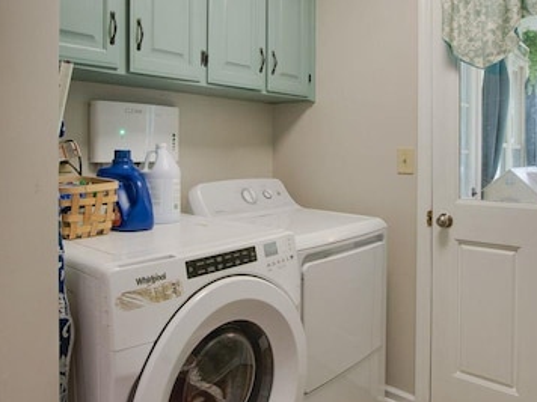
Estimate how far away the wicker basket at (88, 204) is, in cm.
131.3
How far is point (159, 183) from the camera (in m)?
1.60
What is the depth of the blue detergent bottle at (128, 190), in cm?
147.1
